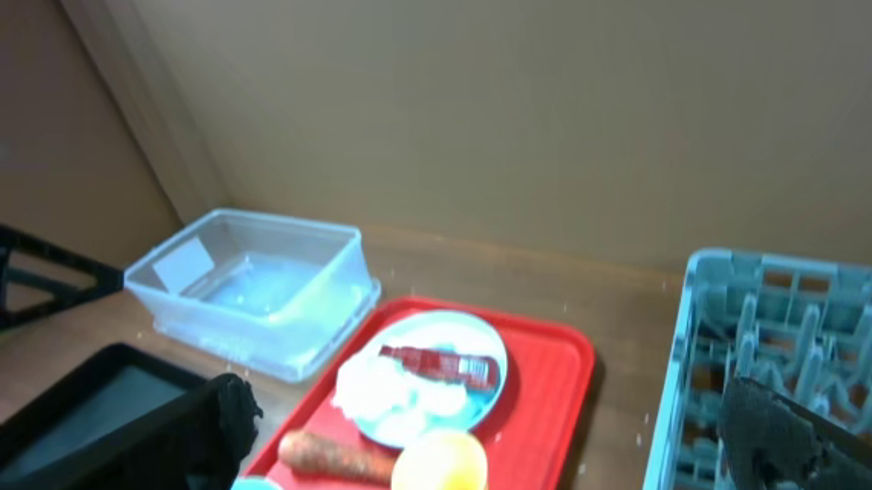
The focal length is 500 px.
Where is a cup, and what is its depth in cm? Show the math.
Position in the image: (439, 466)
Edges: (396, 461), (487, 461)
Span in the image = 487 − 396 = 91 px
Physical span ≈ 7.5 cm
Depth = focal length × physical span ÷ span in the image = 500 × 7.5 ÷ 91 = 41.2 cm
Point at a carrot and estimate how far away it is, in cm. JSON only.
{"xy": [311, 454], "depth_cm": 48.5}
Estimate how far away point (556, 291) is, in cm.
66.6
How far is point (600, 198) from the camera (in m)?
0.650
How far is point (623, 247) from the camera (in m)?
0.679
